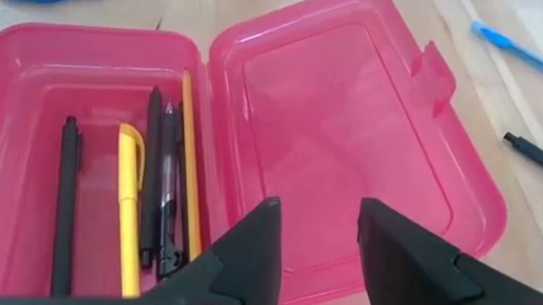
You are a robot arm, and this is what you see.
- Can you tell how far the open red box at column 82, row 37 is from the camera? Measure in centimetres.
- The camera is 29.6 centimetres from the open red box at column 82, row 37.
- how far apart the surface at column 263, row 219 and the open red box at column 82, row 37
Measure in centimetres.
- Just about 26.5 centimetres.
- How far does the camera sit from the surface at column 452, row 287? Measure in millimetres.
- 60 millimetres, roughly.
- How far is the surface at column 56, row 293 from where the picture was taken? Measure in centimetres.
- Roughly 21.8 centimetres from the viewpoint.
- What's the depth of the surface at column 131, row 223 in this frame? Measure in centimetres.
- The surface at column 131, row 223 sits about 23.8 centimetres away.
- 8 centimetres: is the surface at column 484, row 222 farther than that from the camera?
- yes
